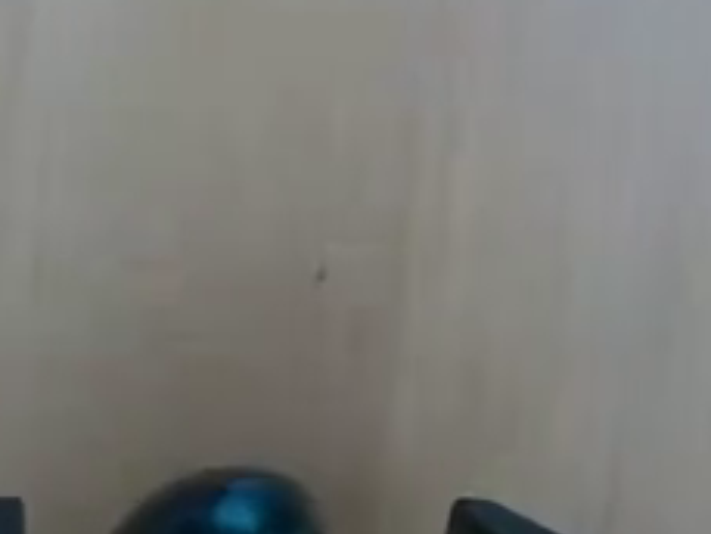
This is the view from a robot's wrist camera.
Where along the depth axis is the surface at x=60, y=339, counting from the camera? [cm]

11.4 cm

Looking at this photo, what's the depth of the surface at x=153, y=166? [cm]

11.9 cm

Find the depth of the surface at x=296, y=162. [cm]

12.2 cm

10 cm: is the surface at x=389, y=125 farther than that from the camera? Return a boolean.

true

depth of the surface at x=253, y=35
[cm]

12.3 cm

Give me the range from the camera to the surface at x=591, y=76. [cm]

13.0 cm

